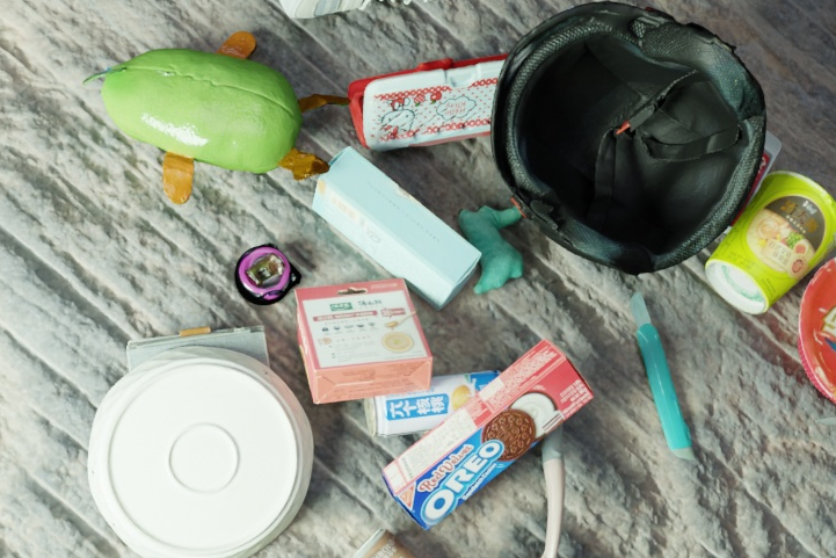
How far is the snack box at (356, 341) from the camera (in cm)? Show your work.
Opposite edges: (299, 348), (423, 331)
Real span ≈ 12.1 cm
Span in pixels = √((423 − 299)² + (348 − 331)²) = 125 px
Focal length ≈ 1060 px
Depth = focal length × real span / span in pixels = 1060 × 12.1 / 125 = 102.6 cm
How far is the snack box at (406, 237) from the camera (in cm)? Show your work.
Opposite edges: (321, 174), (462, 288)
Real span ≈ 18.1 cm
Span in pixels = √((462 − 321)² + (288 − 174)²) = 181 px
Depth = focal length × real span / span in pixels = 1060 × 18.1 / 181 = 106.0 cm
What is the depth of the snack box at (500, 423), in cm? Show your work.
Opposite edges: (400, 504), (573, 365)
Real span ≈ 20.9 cm
Span in pixels = √((573 − 400)² + (504 − 365)²) = 222 px
Depth = focal length × real span / span in pixels = 1060 × 20.9 / 222 = 99.8 cm
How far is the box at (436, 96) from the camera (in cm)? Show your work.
Opposite edges: (348, 107), (497, 81)
Real span ≈ 15.5 cm
Span in pixels = √((497 − 348)² + (107 − 81)²) = 151 px
Depth = focal length × real span / span in pixels = 1060 × 15.5 / 151 = 108.8 cm
